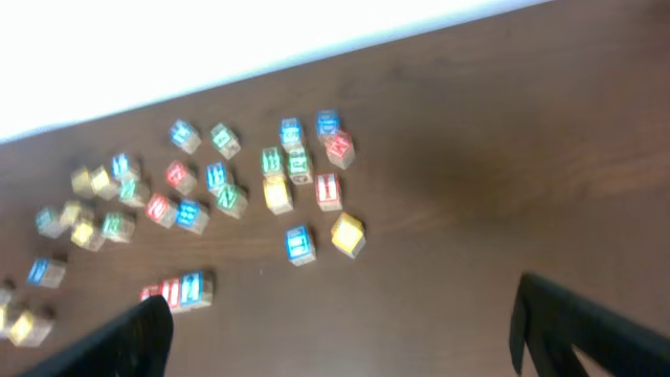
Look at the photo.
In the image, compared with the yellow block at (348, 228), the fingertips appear lower.
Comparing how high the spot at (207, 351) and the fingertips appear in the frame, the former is lower.
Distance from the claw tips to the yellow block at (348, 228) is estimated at 33.9 centimeters.
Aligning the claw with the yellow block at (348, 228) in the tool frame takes 1.9 centimeters right and 15.7 centimeters down.
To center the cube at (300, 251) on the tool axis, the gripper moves 4.1 centimeters left and 18.4 centimeters down.
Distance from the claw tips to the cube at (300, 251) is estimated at 34.4 centimeters.
